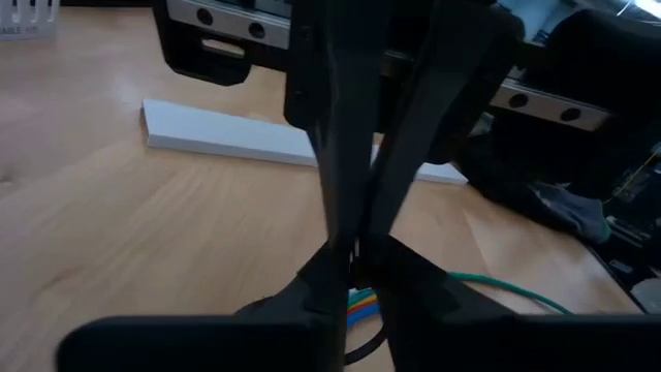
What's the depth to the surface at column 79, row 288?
The camera is separated from the surface at column 79, row 288 by 12.9 cm.
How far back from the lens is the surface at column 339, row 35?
The estimated depth of the surface at column 339, row 35 from the camera is 8.5 cm.
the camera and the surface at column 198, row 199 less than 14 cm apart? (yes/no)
No
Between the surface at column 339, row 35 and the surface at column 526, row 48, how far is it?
Straight-line distance, the surface at column 526, row 48 to the surface at column 339, row 35: 8.1 cm.
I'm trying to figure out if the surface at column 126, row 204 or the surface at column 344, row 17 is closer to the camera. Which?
For the surface at column 126, row 204 versus the surface at column 344, row 17, closer to the camera is the surface at column 344, row 17.
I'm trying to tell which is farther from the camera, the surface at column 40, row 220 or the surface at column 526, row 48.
Of the pair the surface at column 40, row 220 and the surface at column 526, row 48, the one farther out is the surface at column 40, row 220.
